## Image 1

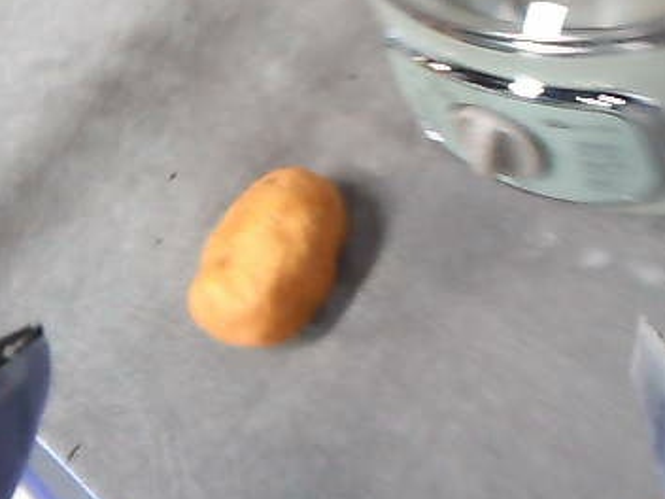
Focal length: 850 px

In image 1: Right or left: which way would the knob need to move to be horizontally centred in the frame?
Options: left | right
left

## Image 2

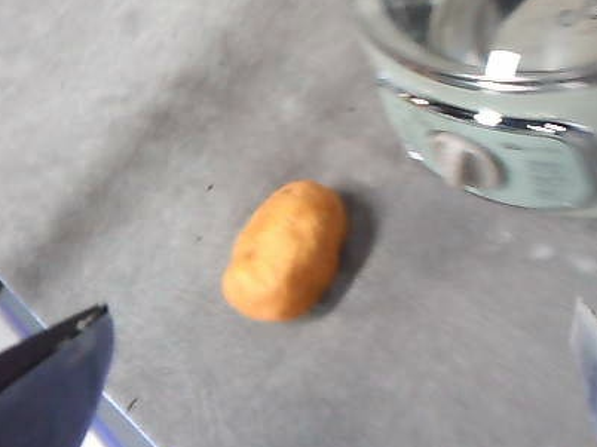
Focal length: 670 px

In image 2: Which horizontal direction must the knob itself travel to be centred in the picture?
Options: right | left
left

